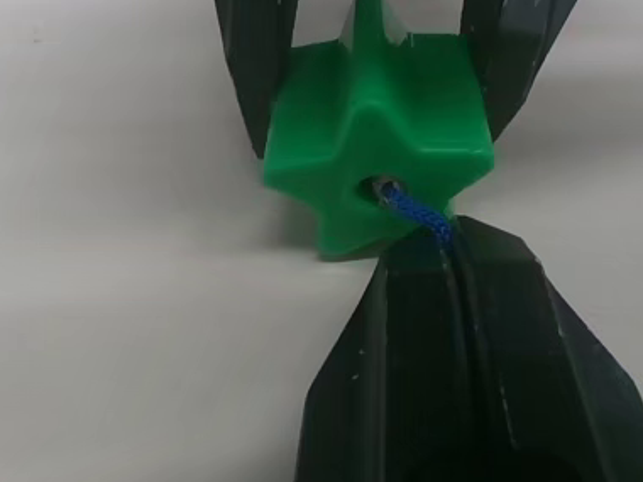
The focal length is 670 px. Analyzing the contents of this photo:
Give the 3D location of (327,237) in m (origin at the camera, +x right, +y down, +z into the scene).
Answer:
(0.001, -0.001, 0.100)

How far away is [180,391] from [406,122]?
5.3 centimetres

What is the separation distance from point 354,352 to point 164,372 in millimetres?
44

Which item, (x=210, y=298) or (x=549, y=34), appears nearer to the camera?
(x=549, y=34)

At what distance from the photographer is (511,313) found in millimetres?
69

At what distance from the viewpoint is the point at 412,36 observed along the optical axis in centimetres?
10.1

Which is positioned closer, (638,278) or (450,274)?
(450,274)

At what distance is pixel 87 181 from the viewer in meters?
0.126

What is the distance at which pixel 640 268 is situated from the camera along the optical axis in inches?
4.21

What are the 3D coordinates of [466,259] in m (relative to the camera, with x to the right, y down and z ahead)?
(0.017, 0.002, 0.080)

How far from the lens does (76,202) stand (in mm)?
123

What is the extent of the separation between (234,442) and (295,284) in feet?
0.084

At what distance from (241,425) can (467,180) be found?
0.048 meters

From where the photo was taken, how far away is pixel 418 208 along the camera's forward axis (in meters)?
0.090

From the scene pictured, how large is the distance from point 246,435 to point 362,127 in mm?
48

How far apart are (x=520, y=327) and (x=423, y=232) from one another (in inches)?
1.03

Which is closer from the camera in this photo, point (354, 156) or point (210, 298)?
point (354, 156)

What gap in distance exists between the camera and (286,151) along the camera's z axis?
0.089m

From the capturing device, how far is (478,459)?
2.53 inches

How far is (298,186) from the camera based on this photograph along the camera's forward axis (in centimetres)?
9.1

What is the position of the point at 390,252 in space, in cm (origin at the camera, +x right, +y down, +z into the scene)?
(0.9, 0.1, 8.6)
